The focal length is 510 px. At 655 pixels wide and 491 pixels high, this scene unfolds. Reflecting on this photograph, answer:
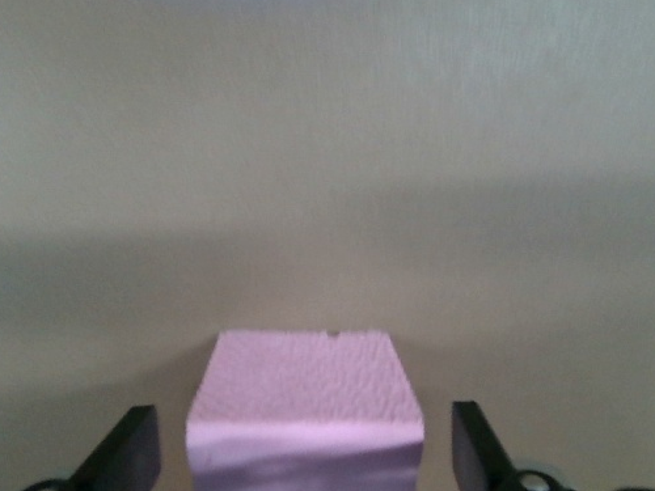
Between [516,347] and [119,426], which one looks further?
[516,347]

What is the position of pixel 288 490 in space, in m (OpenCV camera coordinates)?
(-0.010, 0.064, 0.134)

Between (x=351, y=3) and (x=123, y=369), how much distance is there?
148 millimetres

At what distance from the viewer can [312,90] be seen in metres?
0.168

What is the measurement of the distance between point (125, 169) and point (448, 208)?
111mm

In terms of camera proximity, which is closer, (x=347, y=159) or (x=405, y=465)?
(x=405, y=465)

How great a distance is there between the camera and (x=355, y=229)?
0.178 meters

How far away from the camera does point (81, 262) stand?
6.84 inches

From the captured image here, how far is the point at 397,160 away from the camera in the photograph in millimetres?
174

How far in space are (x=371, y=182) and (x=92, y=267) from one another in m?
0.100

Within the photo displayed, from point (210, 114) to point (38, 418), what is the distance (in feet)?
0.405

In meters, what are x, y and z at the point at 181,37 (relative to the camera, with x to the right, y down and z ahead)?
(-0.047, -0.067, 0.161)

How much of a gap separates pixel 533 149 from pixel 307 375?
10.9 centimetres

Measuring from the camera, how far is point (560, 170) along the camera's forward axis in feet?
0.579

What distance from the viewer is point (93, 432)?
0.186 metres

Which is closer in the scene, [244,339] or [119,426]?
[119,426]

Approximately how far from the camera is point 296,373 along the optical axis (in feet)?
0.511

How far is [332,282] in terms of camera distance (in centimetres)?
18.1

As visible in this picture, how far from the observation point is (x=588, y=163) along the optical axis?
0.579ft

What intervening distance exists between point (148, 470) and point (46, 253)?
0.080 m

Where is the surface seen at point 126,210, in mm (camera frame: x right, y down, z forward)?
(-67, -12, 171)
